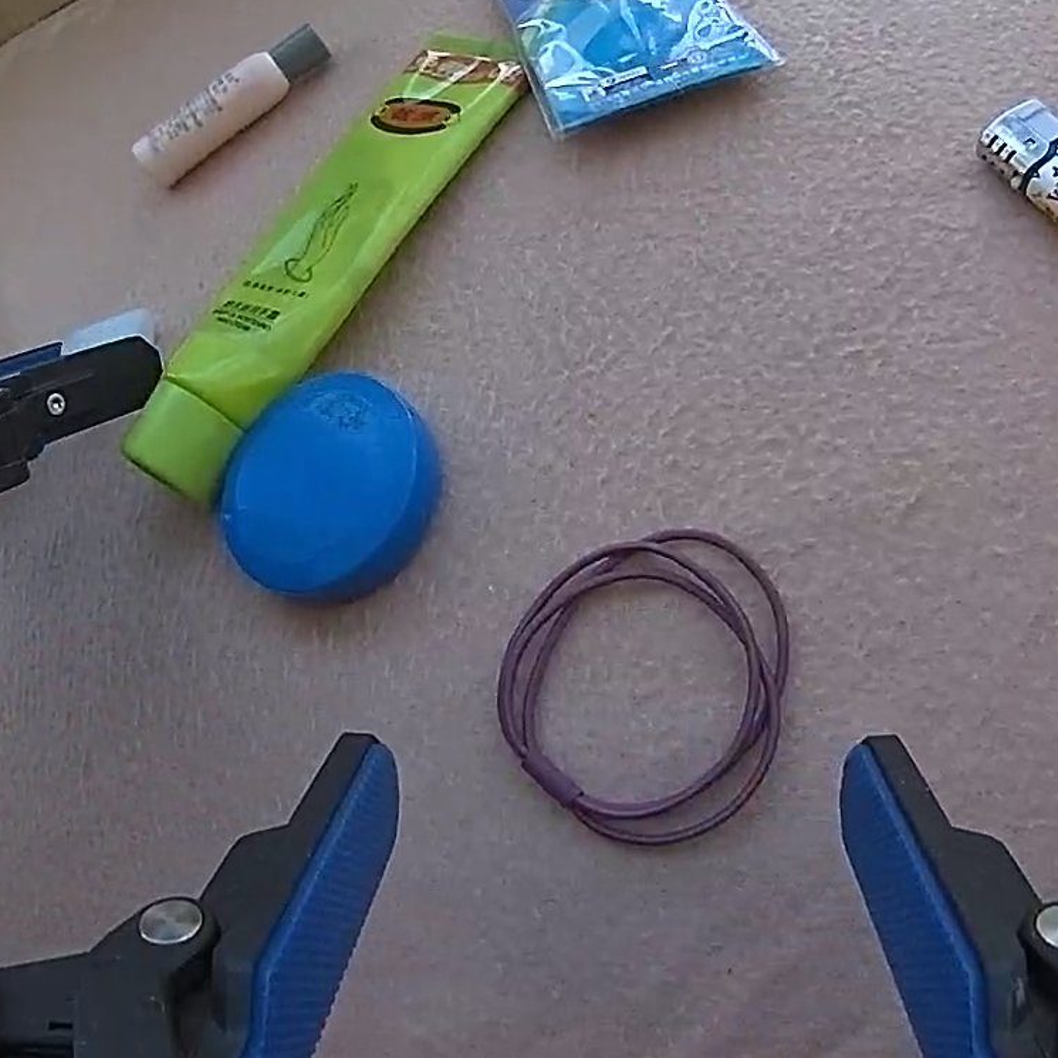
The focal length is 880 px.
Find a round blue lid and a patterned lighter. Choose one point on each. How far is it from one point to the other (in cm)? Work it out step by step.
Round blue lid: at (330, 483), depth ≈ 17.3 cm
Patterned lighter: at (1048, 164), depth ≈ 15.9 cm
Gap across the image ≈ 16.5 cm
Depth gap = 17.3 - 15.9 = 1.4 cm
Distance = √(gap across the image² + depth gap²) = √(16.5² + 1.4²) = 16.6 cm
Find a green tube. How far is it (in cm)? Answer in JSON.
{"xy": [330, 240], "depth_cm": 20.0}
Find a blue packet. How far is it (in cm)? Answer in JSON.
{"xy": [622, 22], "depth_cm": 21.0}
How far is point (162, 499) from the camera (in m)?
0.20
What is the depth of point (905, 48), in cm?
19.3
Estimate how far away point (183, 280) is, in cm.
23.1
